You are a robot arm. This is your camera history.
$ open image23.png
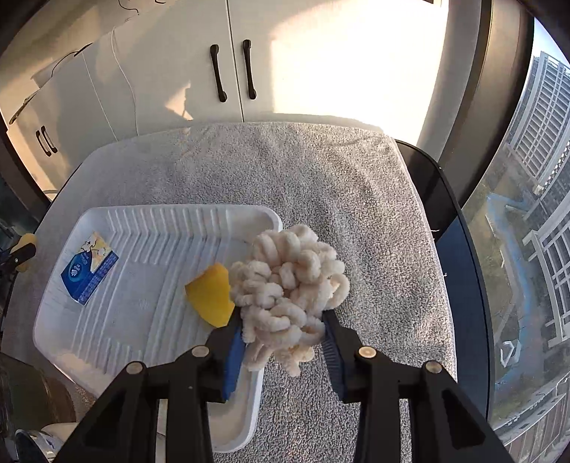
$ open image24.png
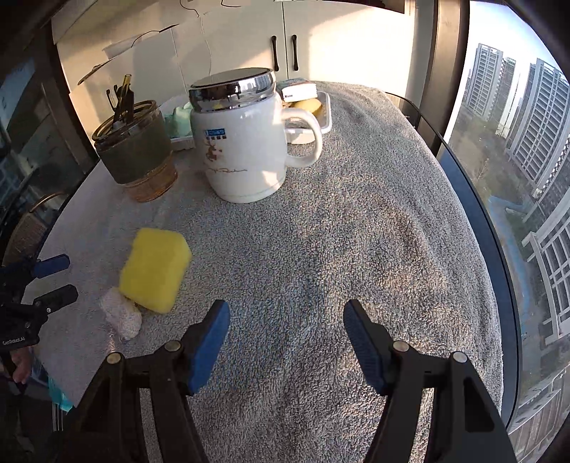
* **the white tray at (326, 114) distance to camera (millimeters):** 263
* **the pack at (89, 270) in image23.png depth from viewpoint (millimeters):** 172
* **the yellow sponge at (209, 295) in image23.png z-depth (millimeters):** 146
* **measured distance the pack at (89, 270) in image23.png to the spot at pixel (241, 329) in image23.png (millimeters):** 200
